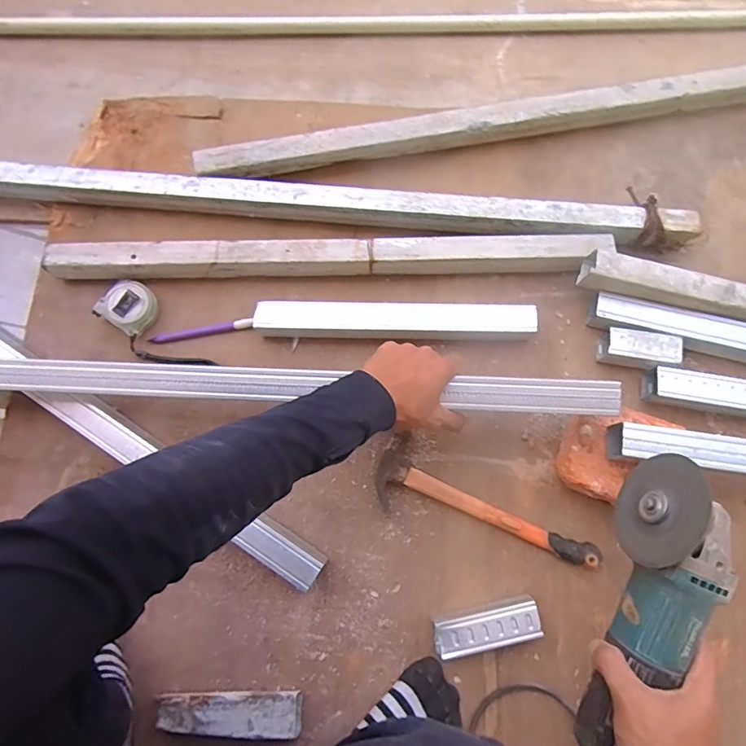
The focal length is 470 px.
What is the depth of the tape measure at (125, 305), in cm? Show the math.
Edge pixels: (105, 290), (154, 322)
True size: about 7.5 cm
Size in pixels = sqrt((154 - 105)^2 + (322 - 290)^2) = 59 px
Distance = focal length * true size / size in pixels = 470 * 7.5 / 59 = 59.7 cm
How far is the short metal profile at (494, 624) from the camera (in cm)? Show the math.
Edge pixels: (433, 641), (539, 615)
True size: about 11.8 cm
Size in pixels = sqrt((539 - 433)^2 + (641 - 615)^2) = 109 px
Distance = focal length * true size / size in pixels = 470 * 11.8 / 109 = 50.9 cm
